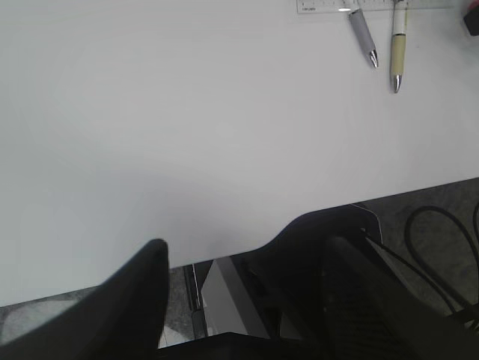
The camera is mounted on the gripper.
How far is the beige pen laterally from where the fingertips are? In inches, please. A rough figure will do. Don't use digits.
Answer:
Six inches right.
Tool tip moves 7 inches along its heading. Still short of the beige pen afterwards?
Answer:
Yes.
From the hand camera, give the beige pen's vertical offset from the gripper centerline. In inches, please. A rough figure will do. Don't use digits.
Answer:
Two inches up.
